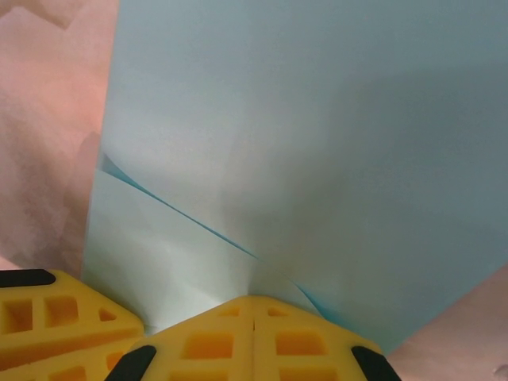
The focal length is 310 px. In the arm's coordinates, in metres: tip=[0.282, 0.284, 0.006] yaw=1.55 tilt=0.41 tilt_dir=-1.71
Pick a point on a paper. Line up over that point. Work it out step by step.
Paper: pixel (330, 134)
Going straight down, the gripper lands at: (257, 309)
Error right in the picture ≈ 0.017 m
Error up in the picture ≈ 0.054 m
Picture right, in the arm's axes = (cos(yaw), sin(yaw)) = (cos(1.55), sin(1.55)) = (0.021, 1.000)
Picture up, in the arm's axes = (-sin(yaw), cos(yaw)) = (-1.000, 0.021)
Move = error right · picture right + error up · picture up = 0.017 · (0.021, 1.000) + 0.054 · (-1.000, 0.021) = (-0.054, 0.018) m
Target = tip + move = (0.282, 0.284) + (-0.054, 0.018) = (0.228, 0.302) m
Length of the move = √((-0.054)² + 0.018²) = 0.057 m
Lined up before moving (within 0.02 m)? 0.057 ≥ 0.02, so no
